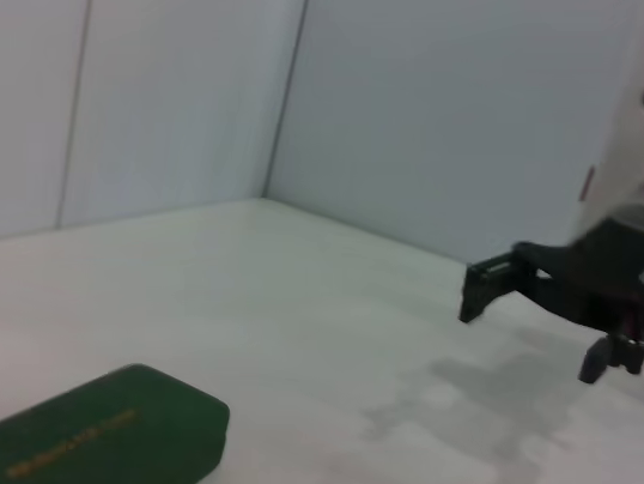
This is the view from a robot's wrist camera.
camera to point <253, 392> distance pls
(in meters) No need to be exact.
It's roughly 0.45 m from the lens.
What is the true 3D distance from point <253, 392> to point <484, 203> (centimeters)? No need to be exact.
~51 cm
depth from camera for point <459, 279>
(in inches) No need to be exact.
33 in or so.
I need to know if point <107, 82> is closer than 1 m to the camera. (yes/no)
yes
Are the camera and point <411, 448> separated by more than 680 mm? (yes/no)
no
